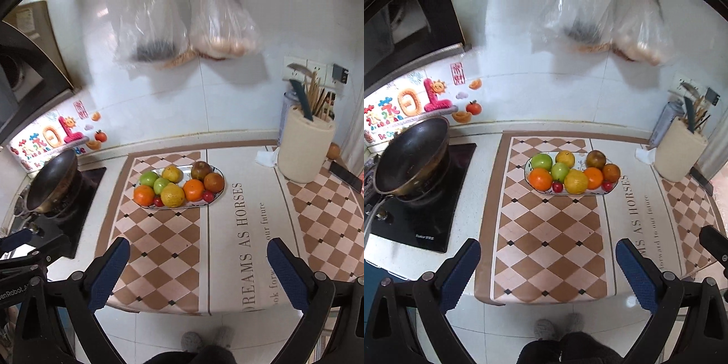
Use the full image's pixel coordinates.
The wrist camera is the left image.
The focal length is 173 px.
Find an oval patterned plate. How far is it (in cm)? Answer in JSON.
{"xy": [218, 193], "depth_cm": 48.1}
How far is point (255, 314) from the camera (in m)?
0.860
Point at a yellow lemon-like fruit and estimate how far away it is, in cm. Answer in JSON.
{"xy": [173, 195], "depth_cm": 44.2}
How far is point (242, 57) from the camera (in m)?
0.400
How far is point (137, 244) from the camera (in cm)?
44.6
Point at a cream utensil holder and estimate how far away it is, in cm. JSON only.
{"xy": [306, 148], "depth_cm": 39.7}
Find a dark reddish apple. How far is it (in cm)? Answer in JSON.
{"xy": [201, 169], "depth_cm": 49.5}
